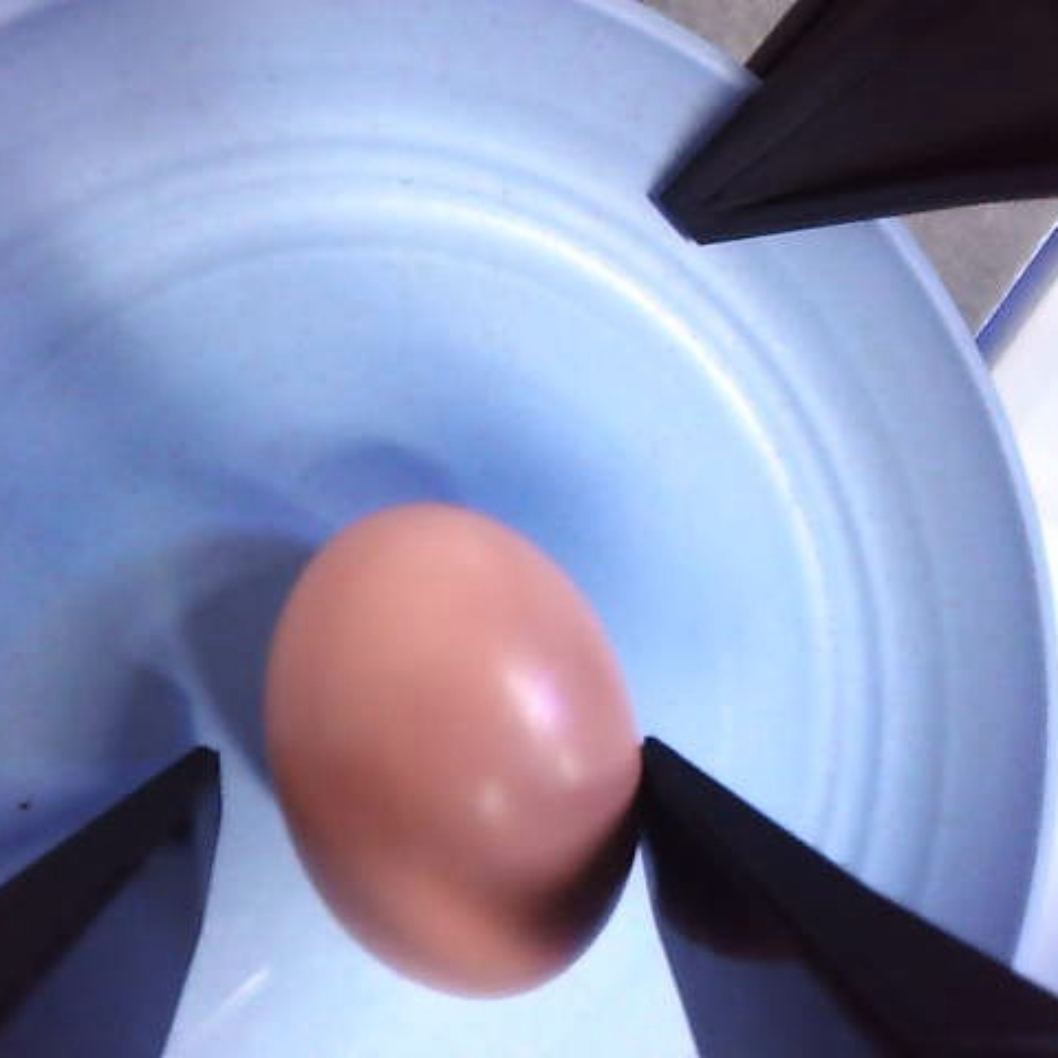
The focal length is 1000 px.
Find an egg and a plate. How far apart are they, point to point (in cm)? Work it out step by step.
Egg: pixel (455, 743), depth ≈ 10.7 cm
Plate: pixel (109, 298), depth ≈ 13.3 cm
Offset across the image ≈ 7.0 cm
Depth offset = 13.3 - 10.7 = 2.6 cm
Total distance = sqrt(offset across the image^2 + depth offset^2) = sqrt(7.0^2 + 2.6^2) = 7.5 cm
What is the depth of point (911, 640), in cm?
17.5
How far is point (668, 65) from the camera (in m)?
0.142
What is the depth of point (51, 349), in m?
0.131
